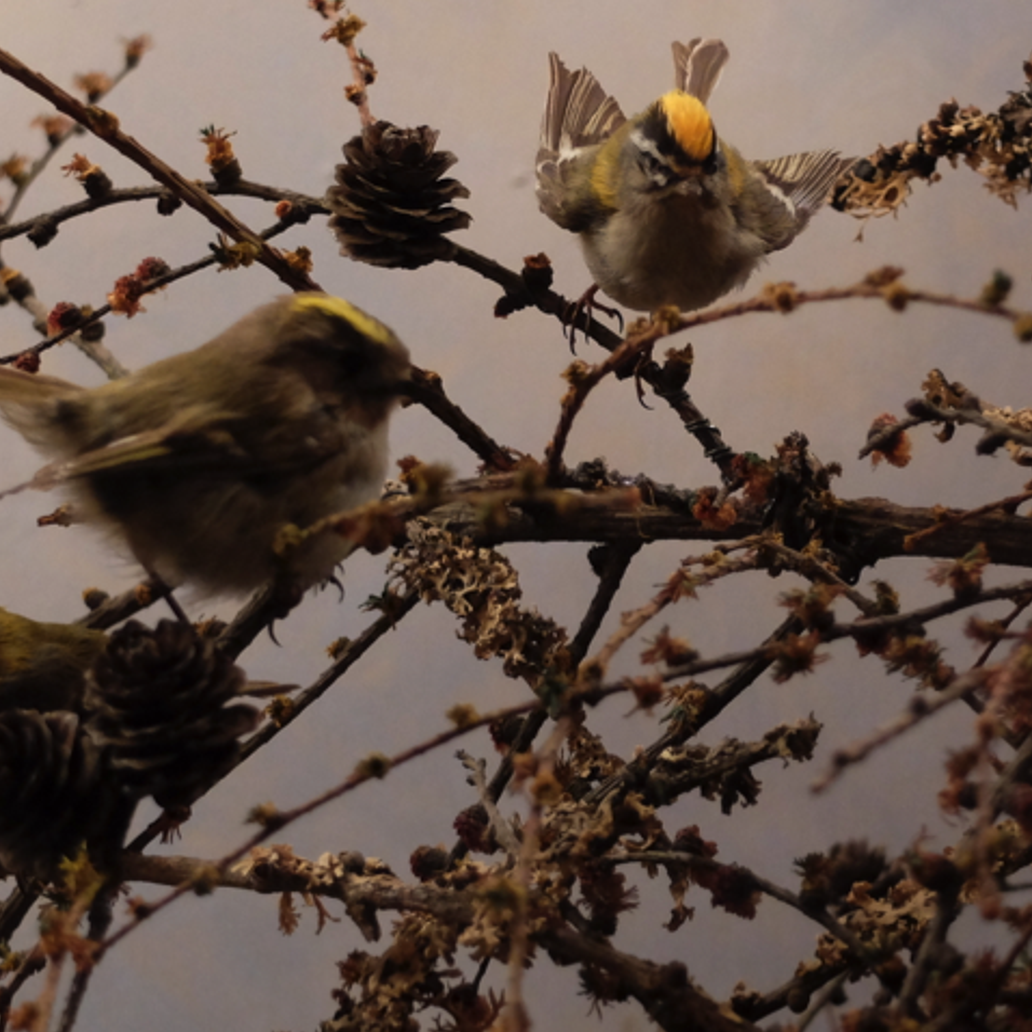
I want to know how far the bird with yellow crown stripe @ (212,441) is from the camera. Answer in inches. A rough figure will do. Approx. 14 in
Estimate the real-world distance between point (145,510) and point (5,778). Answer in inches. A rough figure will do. Approx. 2 in
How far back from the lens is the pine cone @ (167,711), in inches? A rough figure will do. Approx. 12 in
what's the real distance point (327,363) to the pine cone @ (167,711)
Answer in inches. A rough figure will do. Approx. 3 in
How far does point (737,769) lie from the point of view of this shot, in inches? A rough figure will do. Approx. 16 in
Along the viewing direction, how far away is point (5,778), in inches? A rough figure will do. Approx. 12 in
